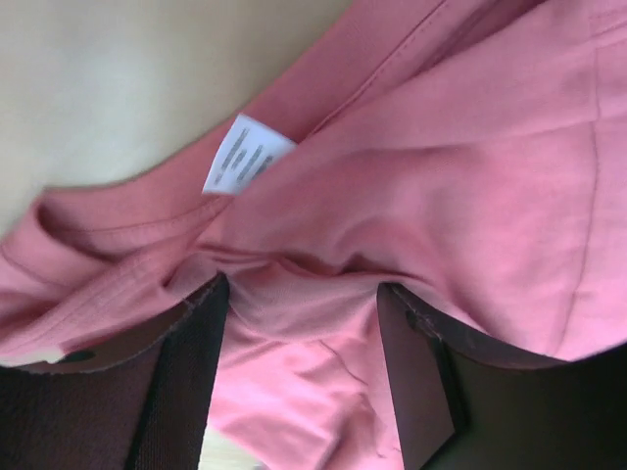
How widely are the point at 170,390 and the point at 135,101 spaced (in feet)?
0.270

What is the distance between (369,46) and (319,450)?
193 mm

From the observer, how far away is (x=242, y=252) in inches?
5.30

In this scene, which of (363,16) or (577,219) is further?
(577,219)

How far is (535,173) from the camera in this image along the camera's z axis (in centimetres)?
12.8

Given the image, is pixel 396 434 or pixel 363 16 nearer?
pixel 363 16

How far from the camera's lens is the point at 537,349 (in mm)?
163

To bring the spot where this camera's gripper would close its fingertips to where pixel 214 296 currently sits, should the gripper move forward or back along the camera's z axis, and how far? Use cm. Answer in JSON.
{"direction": "back", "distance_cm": 2.2}

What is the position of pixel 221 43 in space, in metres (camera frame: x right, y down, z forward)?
(-0.026, -0.054, 0.106)

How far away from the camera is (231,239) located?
13.2 centimetres

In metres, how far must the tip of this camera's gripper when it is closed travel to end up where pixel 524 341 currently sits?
0.096

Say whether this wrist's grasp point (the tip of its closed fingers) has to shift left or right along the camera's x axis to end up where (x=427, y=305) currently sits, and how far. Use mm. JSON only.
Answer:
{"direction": "right", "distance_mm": 36}

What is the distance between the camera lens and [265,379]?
0.573ft

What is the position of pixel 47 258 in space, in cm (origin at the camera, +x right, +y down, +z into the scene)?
(-9.3, 0.8, 13.3)

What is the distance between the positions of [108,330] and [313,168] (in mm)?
99

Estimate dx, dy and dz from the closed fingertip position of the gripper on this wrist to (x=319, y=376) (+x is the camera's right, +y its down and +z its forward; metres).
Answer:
(0.006, 0.045, 0.025)

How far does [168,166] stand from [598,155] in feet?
0.460

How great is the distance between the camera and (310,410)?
189mm

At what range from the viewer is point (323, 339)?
0.160m

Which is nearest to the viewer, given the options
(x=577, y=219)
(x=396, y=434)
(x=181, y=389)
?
(x=181, y=389)

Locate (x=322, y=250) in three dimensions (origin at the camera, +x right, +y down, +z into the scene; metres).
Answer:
(0.003, 0.005, 0.134)

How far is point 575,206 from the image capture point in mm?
134

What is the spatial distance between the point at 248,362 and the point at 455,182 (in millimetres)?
112

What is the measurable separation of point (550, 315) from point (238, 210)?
0.431 ft

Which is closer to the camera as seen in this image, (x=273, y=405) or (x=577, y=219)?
(x=577, y=219)

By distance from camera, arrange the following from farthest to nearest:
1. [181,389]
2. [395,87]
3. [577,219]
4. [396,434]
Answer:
[396,434], [577,219], [395,87], [181,389]

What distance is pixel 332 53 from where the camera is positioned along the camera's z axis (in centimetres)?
10.9
